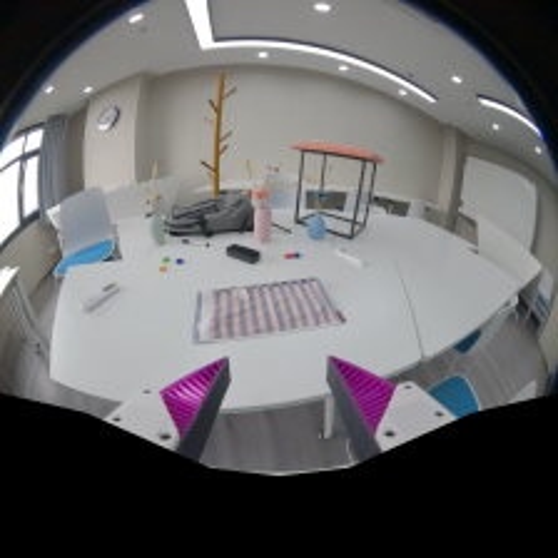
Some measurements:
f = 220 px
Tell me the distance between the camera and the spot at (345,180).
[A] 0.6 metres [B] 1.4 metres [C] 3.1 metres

C

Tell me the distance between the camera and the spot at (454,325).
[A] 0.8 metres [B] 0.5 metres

B

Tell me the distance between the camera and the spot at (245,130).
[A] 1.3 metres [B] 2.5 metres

B

